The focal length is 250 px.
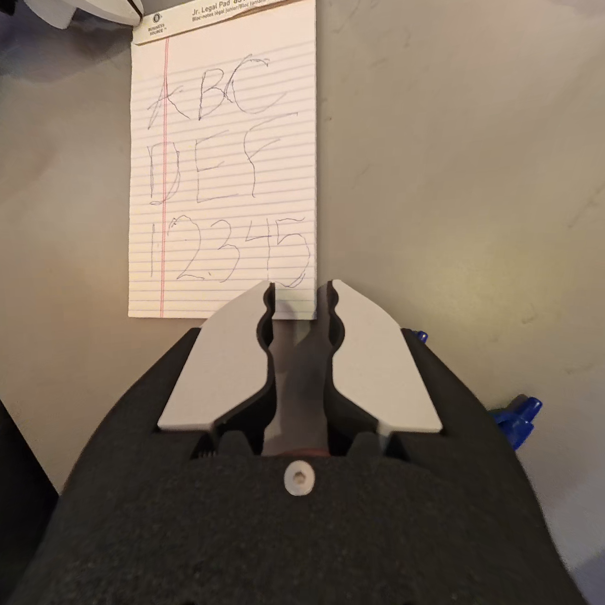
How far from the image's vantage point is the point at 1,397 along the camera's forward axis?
7.84 inches

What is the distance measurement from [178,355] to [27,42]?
31.1 centimetres

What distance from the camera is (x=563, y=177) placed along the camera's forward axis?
4.83 inches

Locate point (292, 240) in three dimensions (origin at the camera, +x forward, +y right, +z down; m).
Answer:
(0.151, -0.006, -0.037)

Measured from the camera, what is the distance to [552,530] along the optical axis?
12.0 cm

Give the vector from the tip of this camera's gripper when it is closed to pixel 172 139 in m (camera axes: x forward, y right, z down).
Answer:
(0.026, -0.086, -0.099)

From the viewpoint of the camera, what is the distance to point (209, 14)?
0.544ft

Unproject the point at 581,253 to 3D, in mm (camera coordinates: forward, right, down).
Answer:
(120, 132, -23)

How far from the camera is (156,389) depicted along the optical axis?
7.1 centimetres

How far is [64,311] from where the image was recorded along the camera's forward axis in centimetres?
18.8

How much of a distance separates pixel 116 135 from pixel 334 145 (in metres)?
0.157

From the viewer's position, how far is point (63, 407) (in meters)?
0.186

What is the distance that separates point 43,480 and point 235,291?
0.868 feet

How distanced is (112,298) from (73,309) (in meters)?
0.036

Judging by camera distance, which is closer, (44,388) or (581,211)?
(581,211)

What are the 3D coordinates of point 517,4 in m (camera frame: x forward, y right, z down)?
(0.128, 0.109, -0.151)

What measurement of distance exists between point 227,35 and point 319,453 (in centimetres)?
26.4

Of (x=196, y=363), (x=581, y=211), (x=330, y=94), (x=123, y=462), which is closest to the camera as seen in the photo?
(x=123, y=462)

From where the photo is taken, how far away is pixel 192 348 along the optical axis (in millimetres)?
84

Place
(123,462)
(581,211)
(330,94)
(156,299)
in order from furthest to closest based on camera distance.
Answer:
(156,299)
(330,94)
(581,211)
(123,462)

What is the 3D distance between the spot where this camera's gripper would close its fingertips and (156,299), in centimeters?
10.2

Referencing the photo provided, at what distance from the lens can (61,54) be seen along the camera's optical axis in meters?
0.194

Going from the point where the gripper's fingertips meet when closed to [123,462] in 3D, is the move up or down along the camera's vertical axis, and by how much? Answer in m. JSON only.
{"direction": "down", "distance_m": 0.044}

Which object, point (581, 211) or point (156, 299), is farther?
point (156, 299)

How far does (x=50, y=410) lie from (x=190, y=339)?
0.628 ft

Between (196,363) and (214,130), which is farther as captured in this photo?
(214,130)

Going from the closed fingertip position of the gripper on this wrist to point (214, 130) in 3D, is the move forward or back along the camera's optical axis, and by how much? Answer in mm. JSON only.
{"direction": "forward", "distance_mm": 20}
